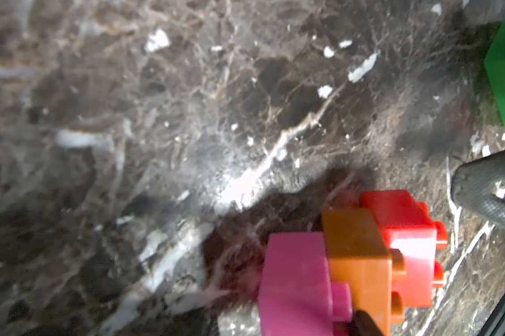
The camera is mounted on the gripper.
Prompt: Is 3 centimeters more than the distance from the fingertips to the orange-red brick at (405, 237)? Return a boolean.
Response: False

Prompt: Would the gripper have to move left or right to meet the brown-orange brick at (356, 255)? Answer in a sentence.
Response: The side of the gripper that the brown-orange brick at (356, 255) is on is the right.

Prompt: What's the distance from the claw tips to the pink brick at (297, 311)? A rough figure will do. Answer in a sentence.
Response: Measured at the fingertips, my distance to the pink brick at (297, 311) is 2 centimeters.

